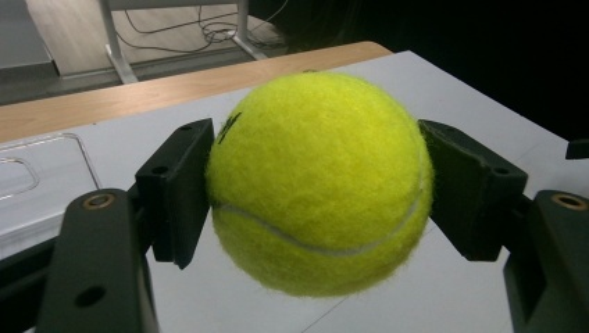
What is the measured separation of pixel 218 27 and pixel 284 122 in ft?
7.813

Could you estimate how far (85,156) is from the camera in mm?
203

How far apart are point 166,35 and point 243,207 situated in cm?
222.7

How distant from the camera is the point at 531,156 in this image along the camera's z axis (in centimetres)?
43.8

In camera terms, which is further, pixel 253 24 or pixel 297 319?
pixel 253 24

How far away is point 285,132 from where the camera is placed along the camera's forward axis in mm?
78

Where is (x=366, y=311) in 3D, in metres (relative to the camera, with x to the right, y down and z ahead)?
(0.057, 0.115, 0.237)

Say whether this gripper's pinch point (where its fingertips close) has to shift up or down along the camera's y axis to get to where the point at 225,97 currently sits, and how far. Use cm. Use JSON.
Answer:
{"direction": "up", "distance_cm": 8.9}

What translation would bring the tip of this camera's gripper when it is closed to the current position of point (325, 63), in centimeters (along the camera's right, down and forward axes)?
(5.6, -19.6, 47.5)

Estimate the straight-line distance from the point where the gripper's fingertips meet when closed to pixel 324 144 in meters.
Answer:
0.032

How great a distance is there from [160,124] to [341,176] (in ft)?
1.080

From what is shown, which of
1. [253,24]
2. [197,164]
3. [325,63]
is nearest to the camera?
[197,164]

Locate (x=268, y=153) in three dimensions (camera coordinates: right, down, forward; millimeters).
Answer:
(-7, -3, 79)

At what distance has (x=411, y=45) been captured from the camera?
133.5cm

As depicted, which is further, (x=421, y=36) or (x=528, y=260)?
(x=421, y=36)

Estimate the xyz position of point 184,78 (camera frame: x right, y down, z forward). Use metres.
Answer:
(-0.171, -0.137, 0.465)

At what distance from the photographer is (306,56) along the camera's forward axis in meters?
0.589

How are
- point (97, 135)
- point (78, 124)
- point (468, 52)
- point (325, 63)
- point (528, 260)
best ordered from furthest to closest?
point (468, 52) > point (325, 63) > point (78, 124) > point (97, 135) > point (528, 260)

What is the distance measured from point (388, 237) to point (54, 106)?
0.449m

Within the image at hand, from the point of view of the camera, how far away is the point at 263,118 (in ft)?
0.270

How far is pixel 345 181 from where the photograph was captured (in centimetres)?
7.4

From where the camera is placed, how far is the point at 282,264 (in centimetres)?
8.2

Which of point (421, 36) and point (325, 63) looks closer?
point (325, 63)

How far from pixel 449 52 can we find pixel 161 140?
47.47 inches

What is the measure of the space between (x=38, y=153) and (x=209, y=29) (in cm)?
209.7

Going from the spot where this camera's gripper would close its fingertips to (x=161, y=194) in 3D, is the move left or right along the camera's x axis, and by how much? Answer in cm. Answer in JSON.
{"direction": "left", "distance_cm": 3.8}

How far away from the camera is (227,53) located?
76.22 inches
